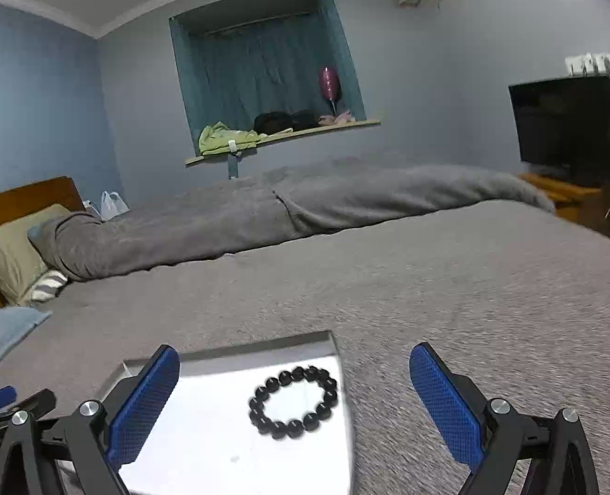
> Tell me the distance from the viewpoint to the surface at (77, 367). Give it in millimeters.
352 mm
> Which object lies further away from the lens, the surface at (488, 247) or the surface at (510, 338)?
the surface at (488, 247)
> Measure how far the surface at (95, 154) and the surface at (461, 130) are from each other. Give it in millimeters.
3011 mm
